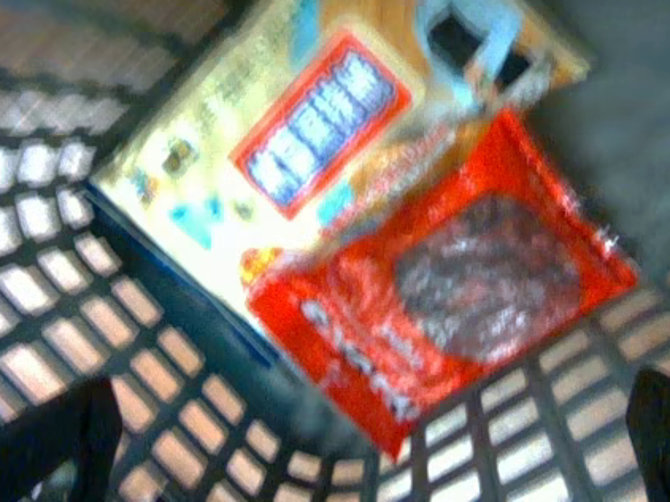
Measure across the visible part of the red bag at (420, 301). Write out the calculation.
Real size ~ 16.4 cm
Endpoints: (311, 379), (571, 194)
Apparent size = sqrt((571 - 311)**2 + (379 - 194)**2) = 319 px
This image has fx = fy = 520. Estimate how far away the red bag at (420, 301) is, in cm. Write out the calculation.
Distance = focal length * real size / apparent size = 520 * 16.4 / 319 = 26.7 cm
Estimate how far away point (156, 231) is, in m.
0.266
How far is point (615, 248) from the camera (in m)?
0.259
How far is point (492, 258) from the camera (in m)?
0.261
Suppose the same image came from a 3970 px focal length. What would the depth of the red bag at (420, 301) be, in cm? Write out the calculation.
Distance = focal length * real size / apparent size = 3970 * 16.4 / 319 = 204.1 cm
